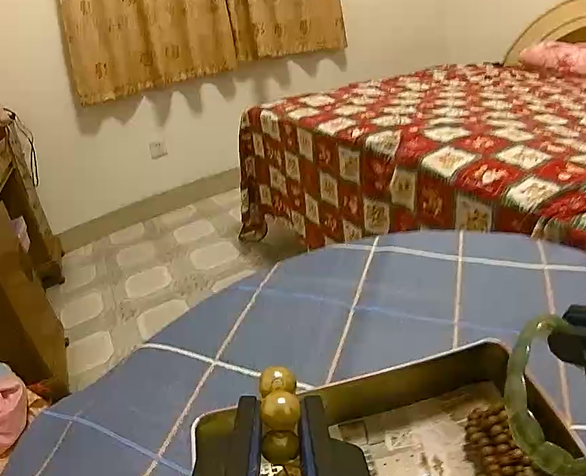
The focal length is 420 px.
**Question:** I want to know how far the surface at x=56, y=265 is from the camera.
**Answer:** 172 centimeters

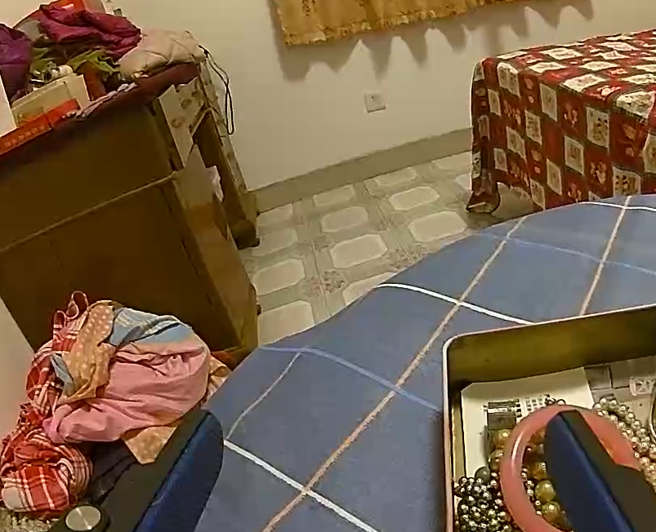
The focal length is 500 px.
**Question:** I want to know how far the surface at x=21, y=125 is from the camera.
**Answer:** 93 centimeters

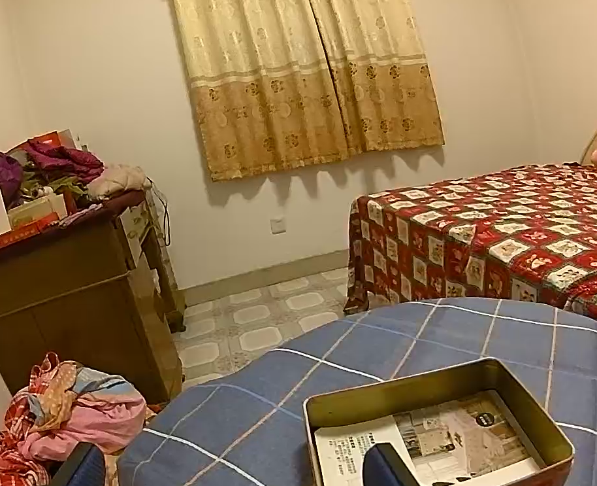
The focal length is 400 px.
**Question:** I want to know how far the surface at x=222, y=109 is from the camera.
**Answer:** 216 centimeters

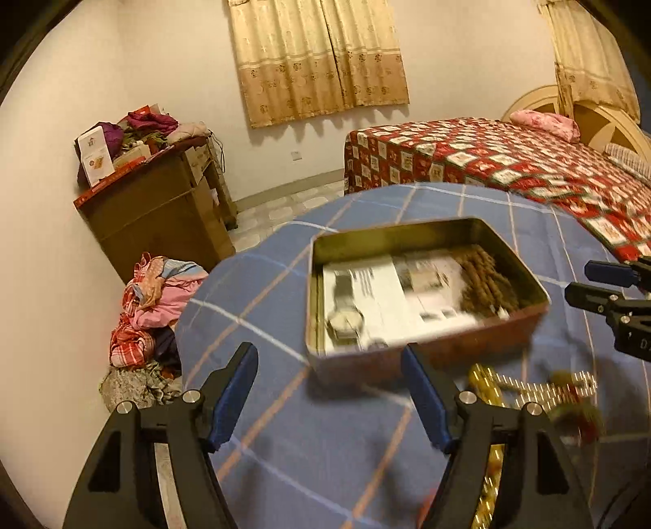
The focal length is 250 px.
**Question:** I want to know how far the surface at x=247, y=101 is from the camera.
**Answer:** 156 centimeters

